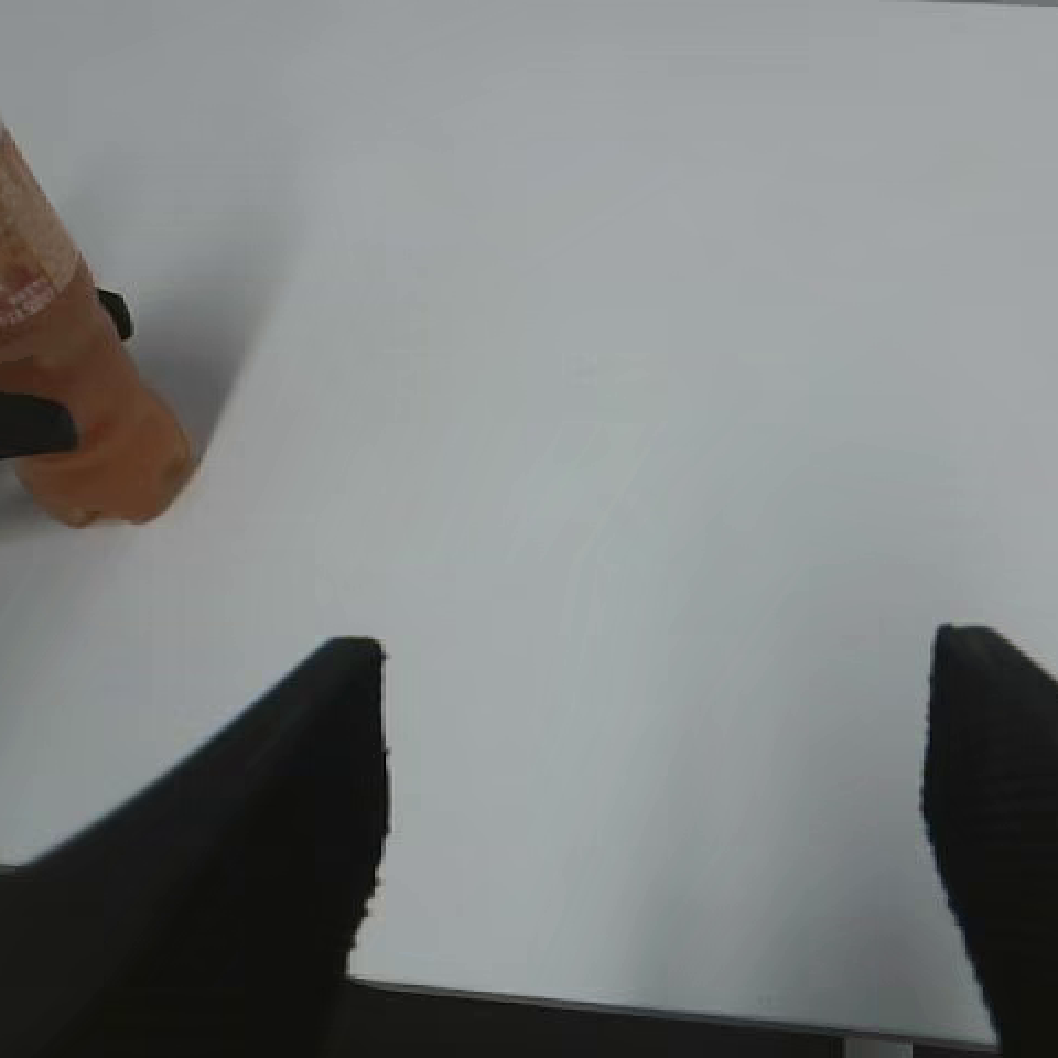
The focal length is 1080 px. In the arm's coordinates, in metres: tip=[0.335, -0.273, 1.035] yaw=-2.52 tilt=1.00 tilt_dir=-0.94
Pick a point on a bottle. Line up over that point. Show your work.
Bottle: pixel (71, 400)
Spot straight below the gripper: (661, 1039)
Error right in the image: about -0.215 m
Error up in the image: about 0.210 m
Image right, in the arm's axes = (cos(yaw), sin(yaw)) = (cos(-2.52), sin(-2.52)) = (-0.813, -0.582)
Image up, in the arm's axes = (-sin(yaw), cos(yaw)) = (0.582, -0.813)
Move = error right * image right + error up * image up = -0.215 * (-0.813, -0.582) + 0.210 * (0.582, -0.813) = (0.297, -0.046) m
Target = tip + move = (0.335, -0.273) + (0.297, -0.046) = (0.632, -0.319) m
Distance to move = sqrt(0.297^2 + (-0.046)^2) = 0.301 m
Lined up before moving (within 0.02 m)? 0.301 >= 0.02, so no
